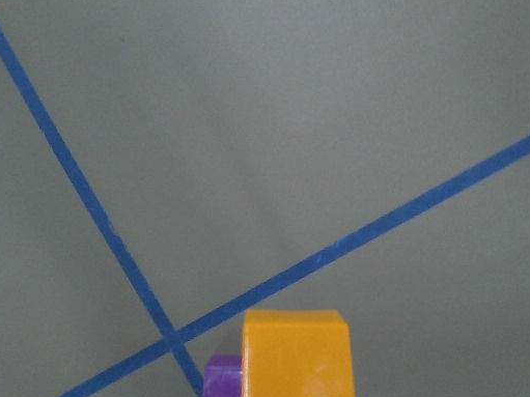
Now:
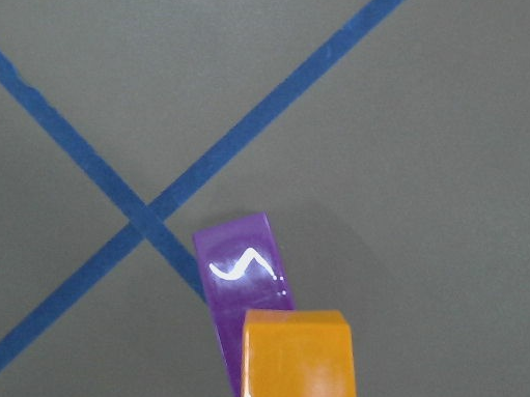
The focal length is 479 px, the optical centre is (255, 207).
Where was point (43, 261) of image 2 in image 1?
[104, 349]
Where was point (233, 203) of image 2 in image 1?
[232, 344]
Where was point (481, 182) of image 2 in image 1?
[404, 375]
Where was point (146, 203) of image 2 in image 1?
[176, 329]
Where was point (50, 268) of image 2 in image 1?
[107, 355]
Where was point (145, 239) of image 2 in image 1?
[170, 352]
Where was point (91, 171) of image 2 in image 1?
[145, 300]
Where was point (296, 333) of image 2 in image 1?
moved
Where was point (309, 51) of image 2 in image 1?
[306, 255]
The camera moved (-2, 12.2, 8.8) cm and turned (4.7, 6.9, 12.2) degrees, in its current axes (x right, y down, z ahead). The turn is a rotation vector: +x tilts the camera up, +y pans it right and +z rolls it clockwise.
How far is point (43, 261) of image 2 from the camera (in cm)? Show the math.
Match in image 1: (104, 349)
Lens distortion: small
Corrected for the turn = (104, 349) rotated by (-4.7, -6.9, -12.2) degrees = (73, 438)
Parallax in y = 438 - 261 = 177 px
Pixels from centre = 438 - 207 = 231 px
Depth = (focal length * move down - pixels from centre * move ahead) / parallax = (479 * 12.2 - 231 * 8.8) / 177 = (5843.8 - 2032.8) / 177 = 3811 / 177 = 21.5 cm
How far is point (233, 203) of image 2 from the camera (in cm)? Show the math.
Match in image 1: (232, 344)
Lens distortion: small
Corrected for the turn = (232, 344) rotated by (-4.7, -6.9, -12.2) degrees = (208, 397)
Parallax in y = 397 - 203 = 194 px
Pixels from centre = 397 - 207 = 190 px
Depth = (focal length * move down - pixels from centre * move ahead) / parallax = (479 * 12.2 - 190 * 8.8) / 194 = (5843.8 - 1672) / 194 = 4171.8 / 194 = 21.5 cm
